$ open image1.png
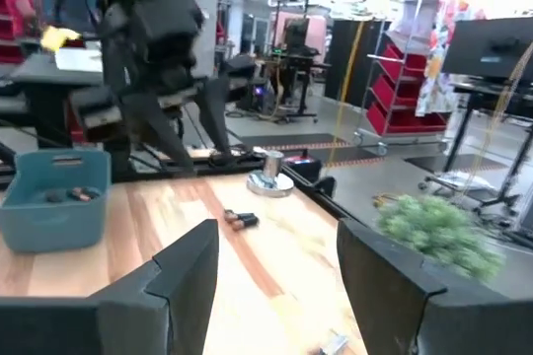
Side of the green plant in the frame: right.
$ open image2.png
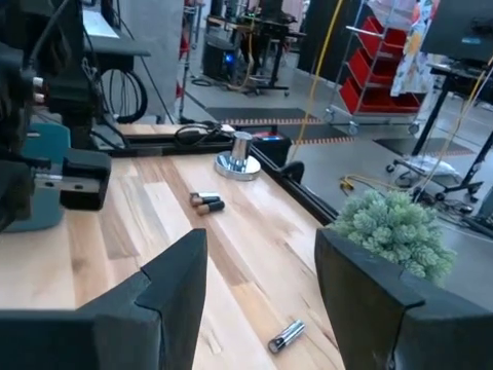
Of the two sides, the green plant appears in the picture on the right.
